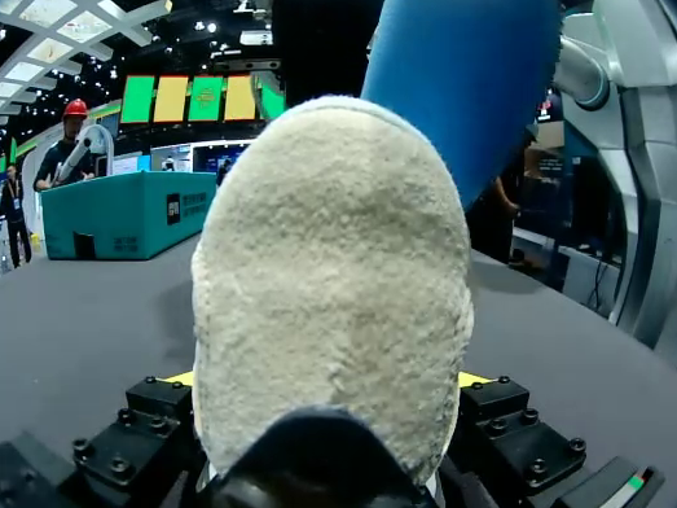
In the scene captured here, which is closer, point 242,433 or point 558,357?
point 242,433

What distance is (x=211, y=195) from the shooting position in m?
0.634

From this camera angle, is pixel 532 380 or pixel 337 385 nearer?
pixel 337 385

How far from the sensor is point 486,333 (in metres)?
0.202

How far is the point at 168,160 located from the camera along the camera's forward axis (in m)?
4.020

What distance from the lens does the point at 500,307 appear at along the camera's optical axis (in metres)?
0.253

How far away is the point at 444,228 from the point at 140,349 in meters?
0.206

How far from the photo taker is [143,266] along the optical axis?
0.327 meters

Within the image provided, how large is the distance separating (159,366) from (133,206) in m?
0.311

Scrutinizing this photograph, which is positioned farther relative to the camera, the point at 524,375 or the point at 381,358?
the point at 524,375

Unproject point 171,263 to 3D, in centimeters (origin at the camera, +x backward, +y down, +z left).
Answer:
(-35.0, 1.1, 24.6)

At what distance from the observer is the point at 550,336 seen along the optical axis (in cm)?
18.9

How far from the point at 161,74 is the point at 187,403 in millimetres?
6364

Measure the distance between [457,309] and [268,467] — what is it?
5.0 cm

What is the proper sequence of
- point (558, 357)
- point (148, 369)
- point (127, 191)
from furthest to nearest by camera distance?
point (127, 191)
point (558, 357)
point (148, 369)

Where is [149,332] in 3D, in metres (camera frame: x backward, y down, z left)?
(-0.175, 0.060, 0.152)

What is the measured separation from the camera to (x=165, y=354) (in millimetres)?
153

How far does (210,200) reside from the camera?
0.629 metres

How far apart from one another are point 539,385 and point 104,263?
55.9 cm

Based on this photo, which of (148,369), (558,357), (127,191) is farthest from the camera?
(127,191)

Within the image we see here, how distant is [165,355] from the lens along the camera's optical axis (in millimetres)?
152

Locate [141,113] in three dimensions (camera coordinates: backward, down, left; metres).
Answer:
(-3.865, -2.862, 3.890)

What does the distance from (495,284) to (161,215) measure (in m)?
0.525
